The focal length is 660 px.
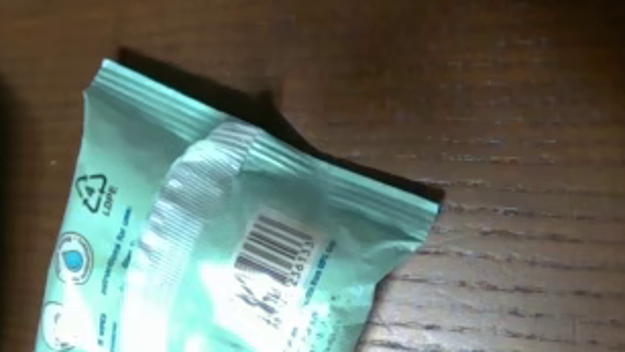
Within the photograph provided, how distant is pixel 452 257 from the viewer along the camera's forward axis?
14.4cm

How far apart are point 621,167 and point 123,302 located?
0.360 feet

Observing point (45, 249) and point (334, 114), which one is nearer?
point (334, 114)

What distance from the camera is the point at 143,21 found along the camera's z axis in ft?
0.524

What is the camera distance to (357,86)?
14.5cm

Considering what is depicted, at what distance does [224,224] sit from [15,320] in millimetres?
94

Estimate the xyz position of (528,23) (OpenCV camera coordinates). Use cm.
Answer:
(4.1, -2.9, 13.1)

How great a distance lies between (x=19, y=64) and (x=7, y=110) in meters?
0.014

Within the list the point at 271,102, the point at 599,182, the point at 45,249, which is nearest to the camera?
the point at 599,182

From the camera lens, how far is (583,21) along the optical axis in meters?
0.127

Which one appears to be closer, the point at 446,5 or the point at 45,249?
the point at 446,5

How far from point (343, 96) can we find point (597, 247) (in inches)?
2.40

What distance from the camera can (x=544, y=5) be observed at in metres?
0.129

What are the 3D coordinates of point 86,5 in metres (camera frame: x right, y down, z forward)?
(-0.056, -0.042, 0.164)

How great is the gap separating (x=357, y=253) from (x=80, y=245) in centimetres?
6.6

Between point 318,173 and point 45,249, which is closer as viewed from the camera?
point 318,173

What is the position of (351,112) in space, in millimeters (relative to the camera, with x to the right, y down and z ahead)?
(8, -14, 146)

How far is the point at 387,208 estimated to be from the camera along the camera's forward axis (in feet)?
0.469

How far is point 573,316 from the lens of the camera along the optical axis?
13.7 centimetres

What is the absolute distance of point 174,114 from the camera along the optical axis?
6.07 inches

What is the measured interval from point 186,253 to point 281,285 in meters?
0.023

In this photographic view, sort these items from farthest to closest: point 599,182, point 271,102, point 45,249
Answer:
point 45,249, point 271,102, point 599,182

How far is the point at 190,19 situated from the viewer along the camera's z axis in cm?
15.5
